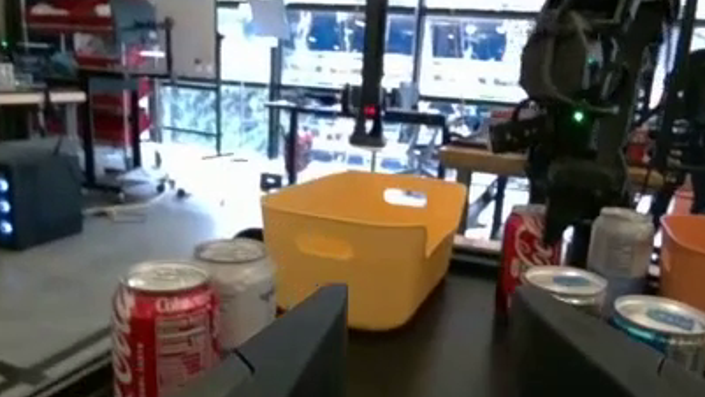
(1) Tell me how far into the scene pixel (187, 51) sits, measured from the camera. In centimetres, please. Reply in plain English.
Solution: Its depth is about 418 cm.
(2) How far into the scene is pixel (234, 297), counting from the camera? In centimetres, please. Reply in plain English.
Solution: It's about 40 cm away.
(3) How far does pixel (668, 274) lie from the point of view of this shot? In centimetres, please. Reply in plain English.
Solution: About 53 cm from the camera.
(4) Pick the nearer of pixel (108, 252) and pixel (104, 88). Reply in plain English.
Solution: Pixel (108, 252), by the look of it.
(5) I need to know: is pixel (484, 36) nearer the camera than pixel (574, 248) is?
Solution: Nope.
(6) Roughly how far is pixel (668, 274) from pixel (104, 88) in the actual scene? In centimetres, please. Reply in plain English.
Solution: Approximately 386 cm.
